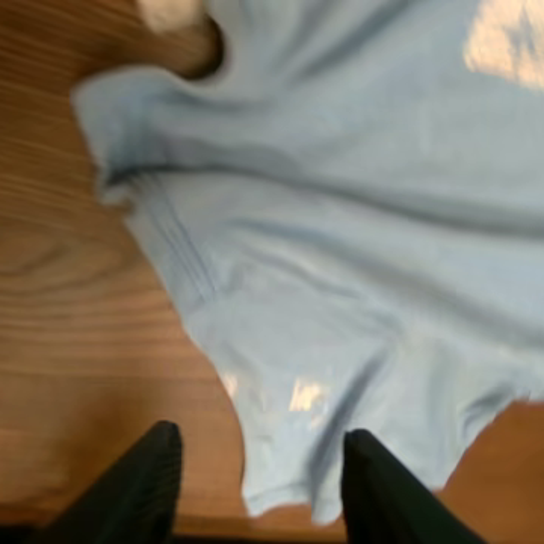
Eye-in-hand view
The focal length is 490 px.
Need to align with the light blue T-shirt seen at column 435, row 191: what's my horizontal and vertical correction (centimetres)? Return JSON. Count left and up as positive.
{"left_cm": -8.2, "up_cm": 0.4}

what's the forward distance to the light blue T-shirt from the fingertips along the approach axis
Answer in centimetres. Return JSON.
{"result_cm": 15.8}

